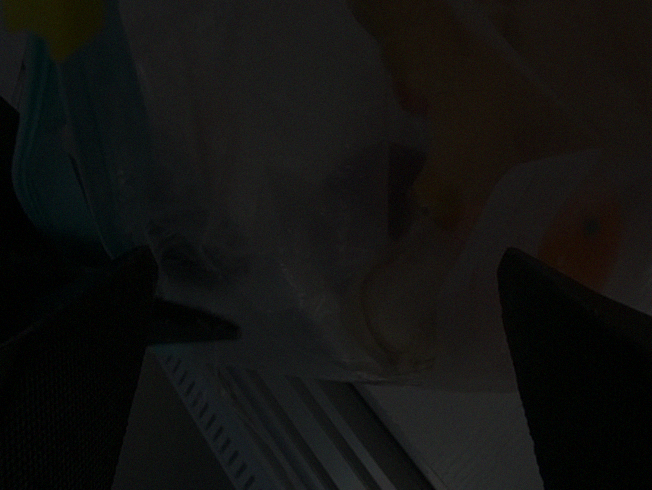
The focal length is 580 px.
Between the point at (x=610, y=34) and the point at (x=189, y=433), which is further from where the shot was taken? the point at (x=189, y=433)
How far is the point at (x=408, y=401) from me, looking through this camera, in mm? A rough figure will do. 322 millimetres
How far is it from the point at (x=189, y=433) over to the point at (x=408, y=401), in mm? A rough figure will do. 219 millimetres
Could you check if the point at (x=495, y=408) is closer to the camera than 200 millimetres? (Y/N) N
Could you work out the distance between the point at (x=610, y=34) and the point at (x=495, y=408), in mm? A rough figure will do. 179 millimetres
